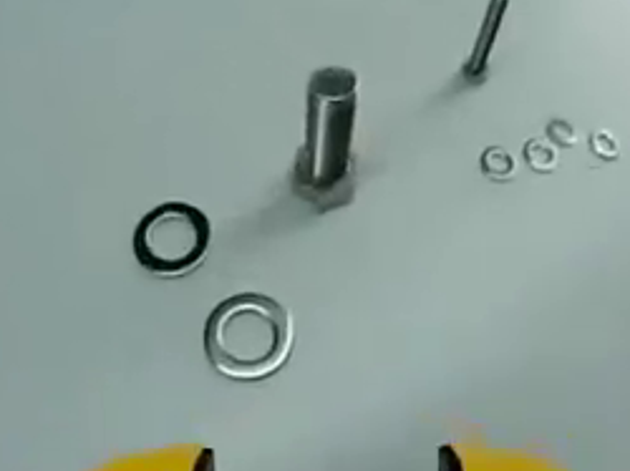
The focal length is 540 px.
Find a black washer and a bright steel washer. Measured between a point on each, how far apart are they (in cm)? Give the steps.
Black washer: pixel (165, 268), depth ≈ 22.4 cm
Bright steel washer: pixel (243, 306), depth ≈ 21.8 cm
Offset in the image plane ≈ 3.8 cm
Depth offset = 22.4 - 21.8 = 0.6 cm
Straight-line distance = √(offset in the image plane² + depth offset²) = √(3.8² + 0.6²) = 3.8 cm
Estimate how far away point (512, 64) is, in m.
0.291
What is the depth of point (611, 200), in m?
0.250
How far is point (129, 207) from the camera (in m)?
0.238
